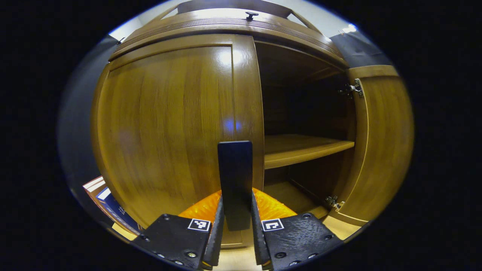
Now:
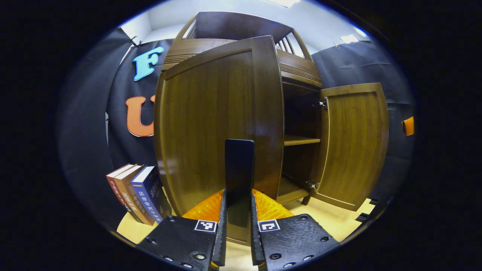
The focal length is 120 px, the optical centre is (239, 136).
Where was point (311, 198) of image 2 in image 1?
[329, 218]
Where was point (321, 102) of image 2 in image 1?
[352, 86]
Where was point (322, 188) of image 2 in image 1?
[347, 208]
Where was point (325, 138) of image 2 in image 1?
[361, 140]
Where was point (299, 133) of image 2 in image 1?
[321, 132]
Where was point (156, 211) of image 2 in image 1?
[131, 227]
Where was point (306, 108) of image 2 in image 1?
[330, 96]
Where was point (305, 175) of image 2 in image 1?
[327, 192]
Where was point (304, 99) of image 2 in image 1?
[325, 83]
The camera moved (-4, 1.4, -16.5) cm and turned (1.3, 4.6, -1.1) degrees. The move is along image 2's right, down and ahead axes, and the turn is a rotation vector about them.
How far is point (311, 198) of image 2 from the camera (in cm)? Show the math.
Same point in image 1: (329, 218)
Lens distortion: too large to triangulate
Estimated depth ≈ 45.5 cm
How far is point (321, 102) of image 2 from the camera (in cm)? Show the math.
Same point in image 1: (352, 86)
Lens distortion: too large to triangulate
Estimated depth ≈ 35.2 cm
